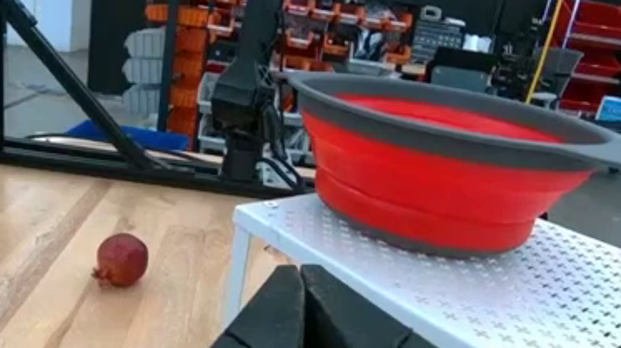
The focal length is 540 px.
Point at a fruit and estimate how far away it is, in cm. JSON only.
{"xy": [120, 252], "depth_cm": 48.7}
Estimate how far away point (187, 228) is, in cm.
64.0
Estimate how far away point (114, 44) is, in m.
4.26
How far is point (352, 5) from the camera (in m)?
2.23
